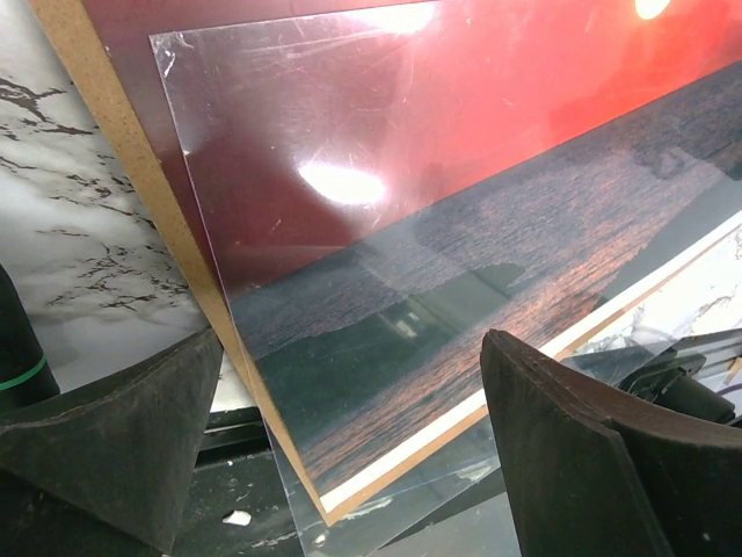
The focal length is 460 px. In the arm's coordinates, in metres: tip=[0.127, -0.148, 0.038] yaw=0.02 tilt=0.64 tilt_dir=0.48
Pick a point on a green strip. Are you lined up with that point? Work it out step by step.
Green strip: at (35, 370)
Going straight down, the gripper lands at: (322, 307)
Gap right in the picture ≈ -0.083 m
Gap up in the picture ≈ 0.020 m (measured in the arm's xy plane; from this camera angle, the point appears below the landing spot)
Picture right, in the arm's axes = (cos(yaw), sin(yaw)) = (cos(0.02), sin(0.02)) = (1.000, 0.020)
Picture up, in the arm's axes = (-sin(yaw), cos(yaw)) = (-0.020, 1.000)
Move = gap right × picture right + gap up × picture up = -0.083 × (1.000, 0.020) + 0.020 × (-0.020, 1.000) = (-0.083, 0.018) m
New position = tip + move = (0.127, -0.148) + (-0.083, 0.018) = (0.044, -0.130) m
Length of the move = √((-0.083)² + 0.018²) = 0.085 m
Lined up (within 0.02 m)? 0.085 ≥ 0.02, so no
